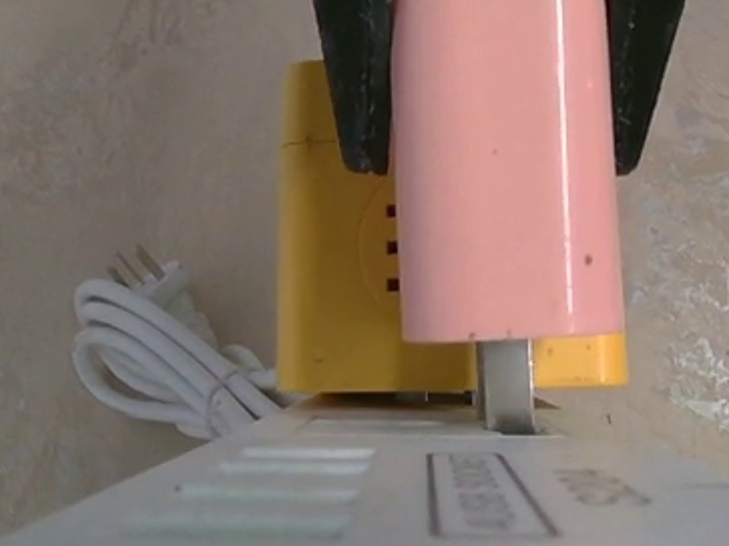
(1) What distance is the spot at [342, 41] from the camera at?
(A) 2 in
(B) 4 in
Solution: B
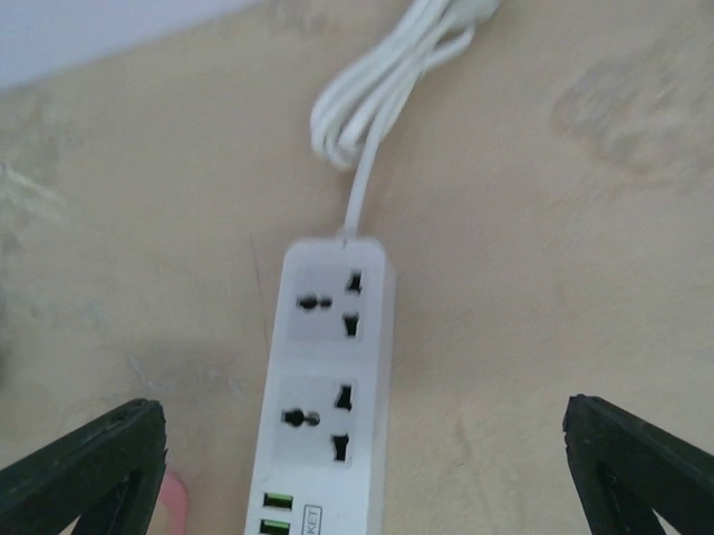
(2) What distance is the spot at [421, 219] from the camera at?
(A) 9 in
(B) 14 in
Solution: A
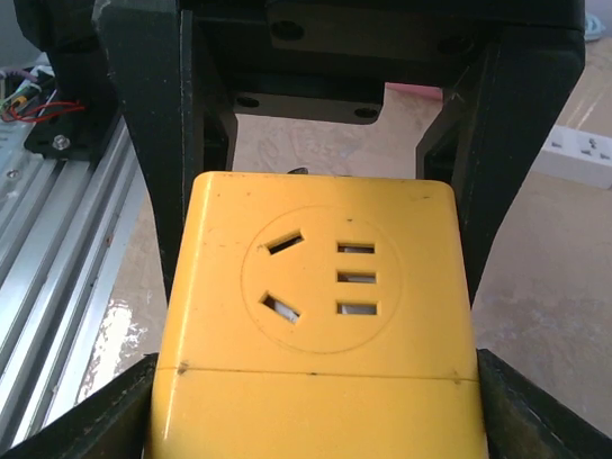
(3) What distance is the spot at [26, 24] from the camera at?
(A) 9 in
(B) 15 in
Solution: B
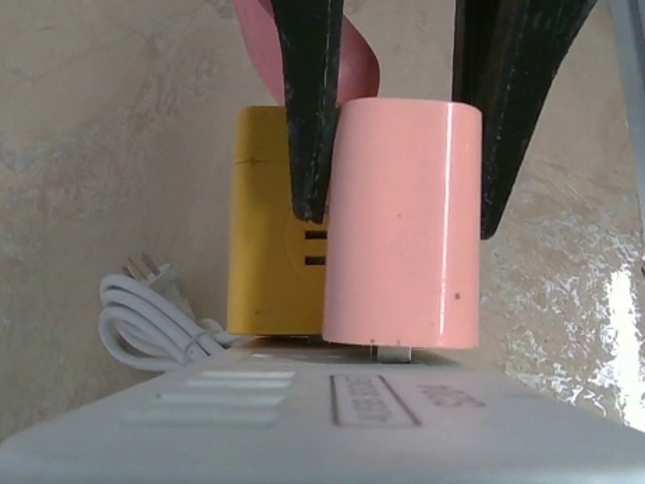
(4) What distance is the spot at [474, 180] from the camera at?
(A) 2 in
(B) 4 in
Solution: B
